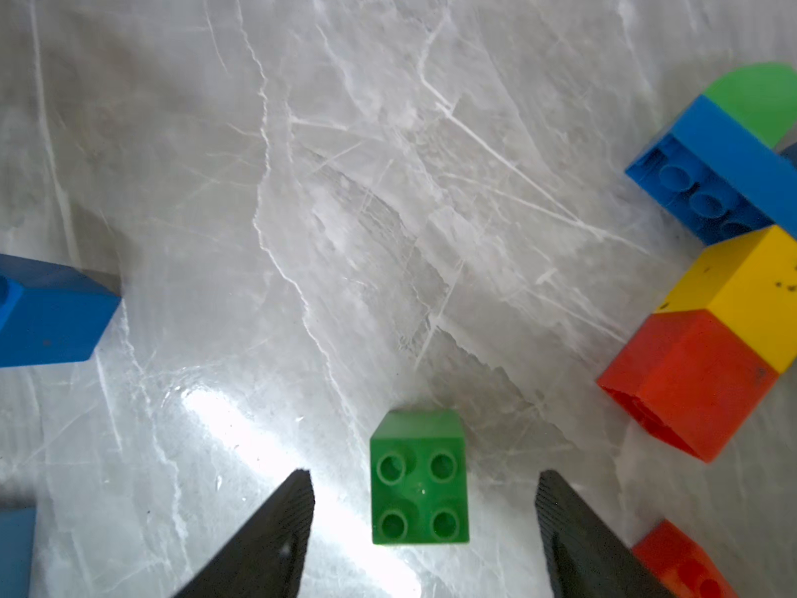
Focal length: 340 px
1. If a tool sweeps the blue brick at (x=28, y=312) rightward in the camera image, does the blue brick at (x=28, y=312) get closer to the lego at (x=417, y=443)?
yes
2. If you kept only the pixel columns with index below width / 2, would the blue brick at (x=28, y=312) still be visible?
yes
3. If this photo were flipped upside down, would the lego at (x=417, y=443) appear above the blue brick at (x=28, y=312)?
yes
